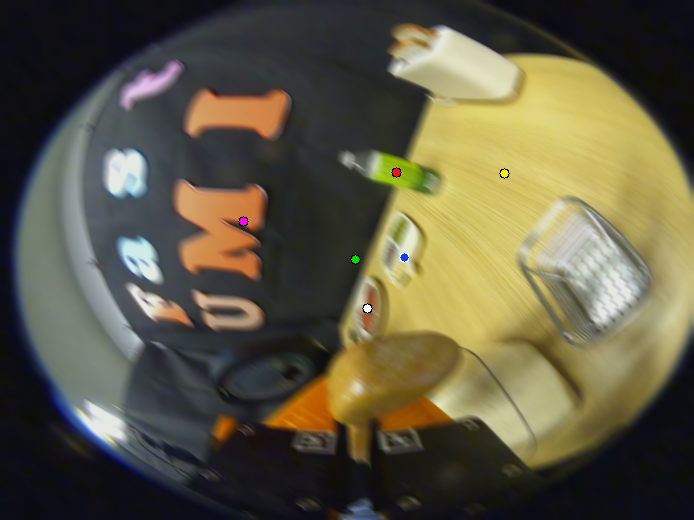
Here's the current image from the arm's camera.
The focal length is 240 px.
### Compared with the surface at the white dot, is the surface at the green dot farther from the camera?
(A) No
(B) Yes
B

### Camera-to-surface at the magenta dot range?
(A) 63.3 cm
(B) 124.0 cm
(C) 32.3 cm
A

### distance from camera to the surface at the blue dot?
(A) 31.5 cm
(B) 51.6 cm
B

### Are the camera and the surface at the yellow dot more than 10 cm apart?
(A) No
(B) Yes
B

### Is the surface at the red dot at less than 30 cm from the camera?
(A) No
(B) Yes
A

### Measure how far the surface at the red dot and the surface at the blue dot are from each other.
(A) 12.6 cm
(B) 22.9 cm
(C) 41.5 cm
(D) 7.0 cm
B

